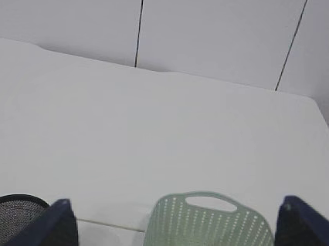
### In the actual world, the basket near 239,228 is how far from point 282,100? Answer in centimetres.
about 57.4 cm

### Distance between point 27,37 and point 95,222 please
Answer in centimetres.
about 70.2 cm

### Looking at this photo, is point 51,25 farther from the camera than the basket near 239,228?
yes

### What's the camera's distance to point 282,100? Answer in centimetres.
about 99.4 cm

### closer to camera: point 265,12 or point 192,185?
point 192,185

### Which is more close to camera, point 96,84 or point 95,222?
point 95,222

